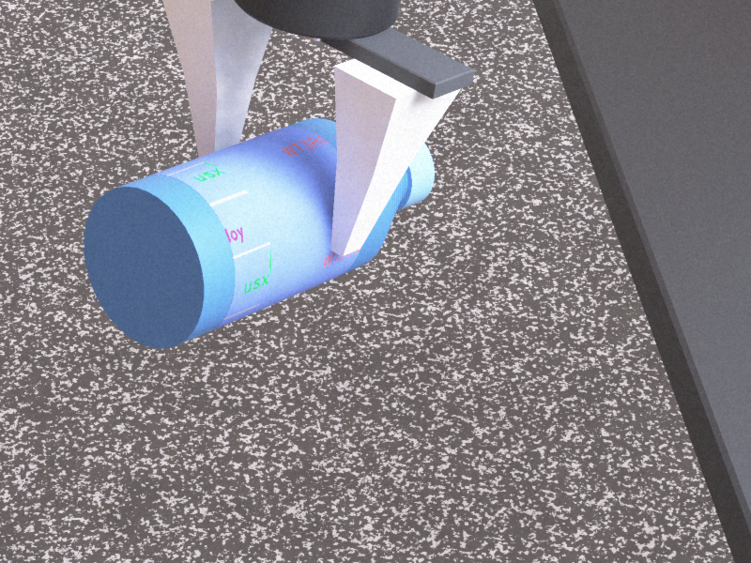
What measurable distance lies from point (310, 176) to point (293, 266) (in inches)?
1.27

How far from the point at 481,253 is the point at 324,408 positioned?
0.284 meters

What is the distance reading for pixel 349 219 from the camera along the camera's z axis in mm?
935

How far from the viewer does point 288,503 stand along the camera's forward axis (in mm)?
2385

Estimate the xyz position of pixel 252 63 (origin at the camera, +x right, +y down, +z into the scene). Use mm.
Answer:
(-43, -77, 964)

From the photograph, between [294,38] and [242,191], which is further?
[294,38]

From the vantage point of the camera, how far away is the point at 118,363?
2.535 m

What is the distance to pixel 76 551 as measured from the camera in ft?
7.647

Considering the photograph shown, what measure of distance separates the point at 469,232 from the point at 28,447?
526 millimetres

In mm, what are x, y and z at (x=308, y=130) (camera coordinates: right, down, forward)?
(-24, -53, 964)

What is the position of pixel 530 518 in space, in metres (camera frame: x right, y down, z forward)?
(0.135, 0.206, 2.375)

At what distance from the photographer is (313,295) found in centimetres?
262.4

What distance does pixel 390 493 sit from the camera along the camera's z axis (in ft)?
7.867

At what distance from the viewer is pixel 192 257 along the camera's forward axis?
900 millimetres

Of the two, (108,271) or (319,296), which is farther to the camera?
(319,296)

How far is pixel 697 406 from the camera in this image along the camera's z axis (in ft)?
3.400

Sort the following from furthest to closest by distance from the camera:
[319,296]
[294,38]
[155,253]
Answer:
[294,38] → [319,296] → [155,253]

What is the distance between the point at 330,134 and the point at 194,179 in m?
0.067

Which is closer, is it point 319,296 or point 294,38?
point 319,296

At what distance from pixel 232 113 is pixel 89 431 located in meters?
1.516

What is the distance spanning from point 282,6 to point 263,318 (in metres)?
1.702

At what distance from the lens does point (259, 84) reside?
291.8cm

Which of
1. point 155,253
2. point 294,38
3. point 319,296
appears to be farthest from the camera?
point 294,38
